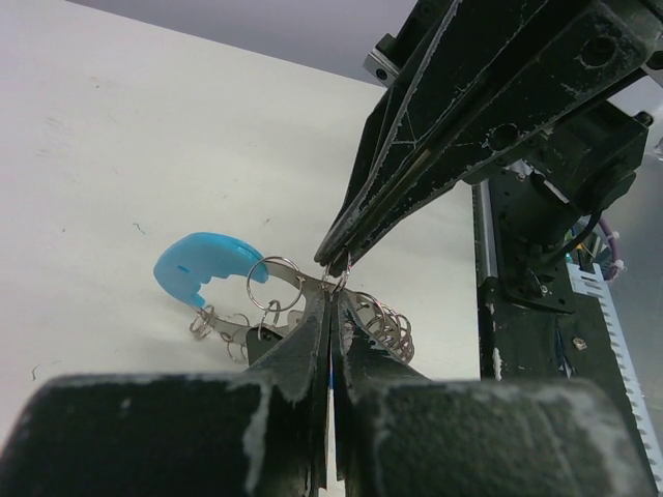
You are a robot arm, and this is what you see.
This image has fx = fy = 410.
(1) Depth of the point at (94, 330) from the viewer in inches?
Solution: 11.1
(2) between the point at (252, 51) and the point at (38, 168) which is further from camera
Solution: point at (252, 51)
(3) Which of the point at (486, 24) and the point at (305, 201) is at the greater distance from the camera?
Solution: point at (305, 201)
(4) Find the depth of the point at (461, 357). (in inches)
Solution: 12.8
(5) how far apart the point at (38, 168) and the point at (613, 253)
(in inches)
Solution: 23.0
